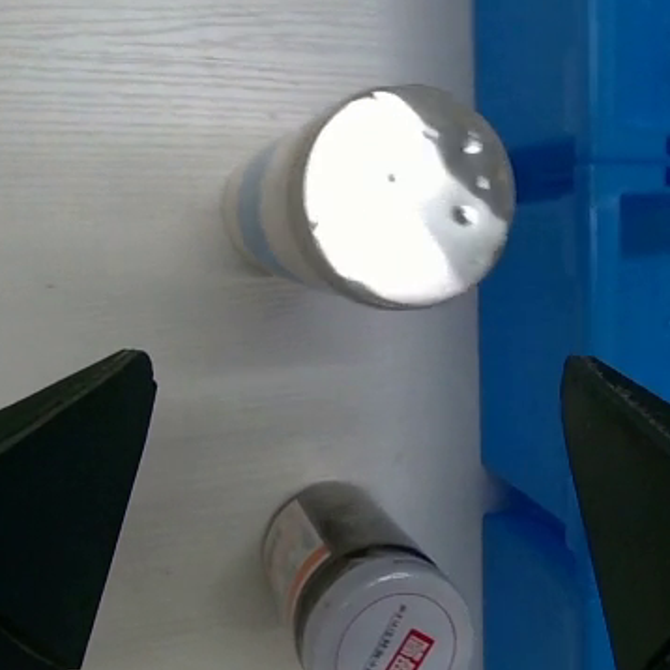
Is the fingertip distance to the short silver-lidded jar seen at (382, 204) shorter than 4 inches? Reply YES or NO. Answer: YES
